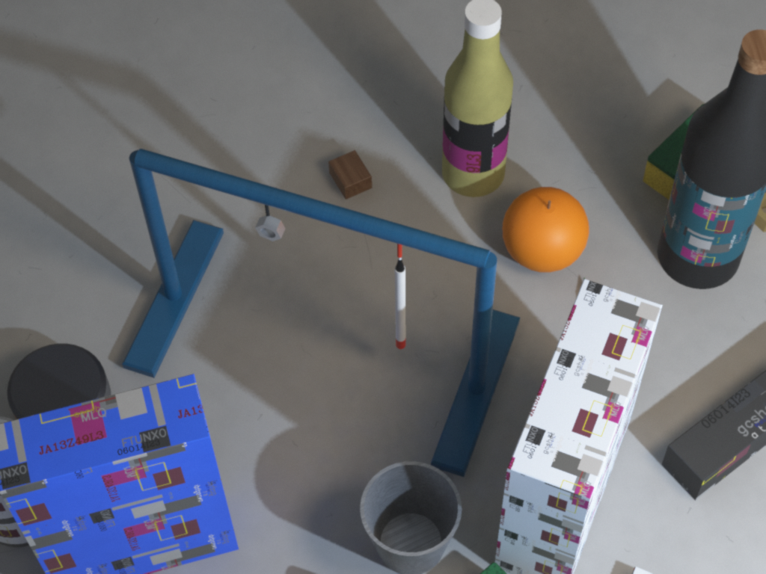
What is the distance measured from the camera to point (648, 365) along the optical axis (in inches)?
55.04

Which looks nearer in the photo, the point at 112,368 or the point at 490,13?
the point at 490,13

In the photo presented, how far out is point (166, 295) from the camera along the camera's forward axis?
1420 millimetres

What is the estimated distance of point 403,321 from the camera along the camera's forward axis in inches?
51.76

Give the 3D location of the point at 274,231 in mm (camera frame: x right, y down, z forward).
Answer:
(-85, -44, 1247)

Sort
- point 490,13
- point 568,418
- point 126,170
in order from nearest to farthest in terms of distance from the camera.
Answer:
1. point 568,418
2. point 490,13
3. point 126,170

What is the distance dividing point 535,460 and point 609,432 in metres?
0.058

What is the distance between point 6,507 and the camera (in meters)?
1.244

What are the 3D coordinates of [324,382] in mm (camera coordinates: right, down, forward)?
(-52, 84, 1394)

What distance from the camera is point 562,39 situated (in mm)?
1584

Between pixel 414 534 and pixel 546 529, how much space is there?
0.514ft

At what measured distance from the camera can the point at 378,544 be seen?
4.055ft

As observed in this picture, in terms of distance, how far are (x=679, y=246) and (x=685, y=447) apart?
0.619ft

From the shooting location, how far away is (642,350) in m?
1.178

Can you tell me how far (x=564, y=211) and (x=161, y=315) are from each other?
1.215ft

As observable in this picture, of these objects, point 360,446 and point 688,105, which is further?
point 688,105

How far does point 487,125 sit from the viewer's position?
1.394 meters
